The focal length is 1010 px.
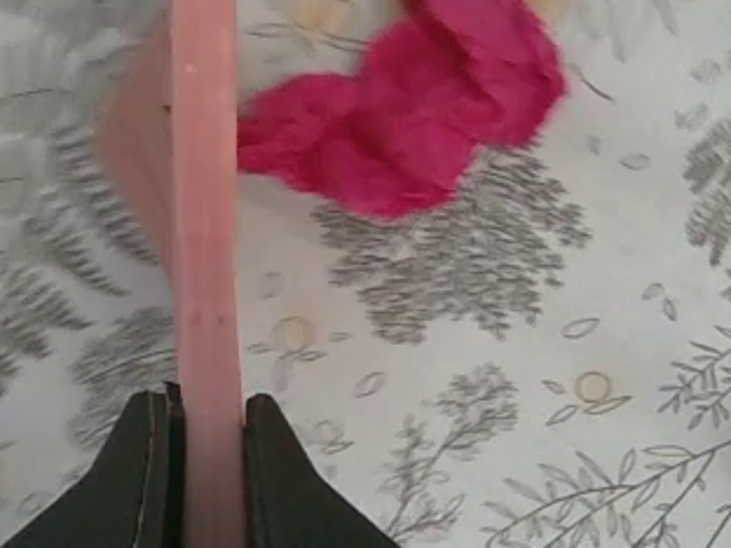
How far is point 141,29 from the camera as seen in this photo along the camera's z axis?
25.7cm

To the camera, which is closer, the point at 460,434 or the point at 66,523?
the point at 66,523

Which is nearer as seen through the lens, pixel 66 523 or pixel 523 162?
pixel 66 523

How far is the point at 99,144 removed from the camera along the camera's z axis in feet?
0.854

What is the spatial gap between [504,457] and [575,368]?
27 millimetres

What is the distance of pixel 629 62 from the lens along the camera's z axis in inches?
9.48

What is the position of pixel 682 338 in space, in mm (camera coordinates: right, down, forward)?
(71, 15, 241)

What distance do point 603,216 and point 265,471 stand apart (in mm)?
155

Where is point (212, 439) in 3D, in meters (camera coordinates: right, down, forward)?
(-0.018, 0.019, 0.116)

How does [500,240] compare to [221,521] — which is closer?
[221,521]

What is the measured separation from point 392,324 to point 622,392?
0.055m

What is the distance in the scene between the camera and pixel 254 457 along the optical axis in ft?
0.365

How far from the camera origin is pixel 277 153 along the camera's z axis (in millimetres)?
236

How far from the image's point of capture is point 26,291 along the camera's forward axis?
26.5 centimetres

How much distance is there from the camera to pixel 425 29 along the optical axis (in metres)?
0.231

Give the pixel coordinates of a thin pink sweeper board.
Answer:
(202,129)

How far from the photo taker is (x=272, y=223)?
254 mm

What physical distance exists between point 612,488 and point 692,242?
0.060 metres
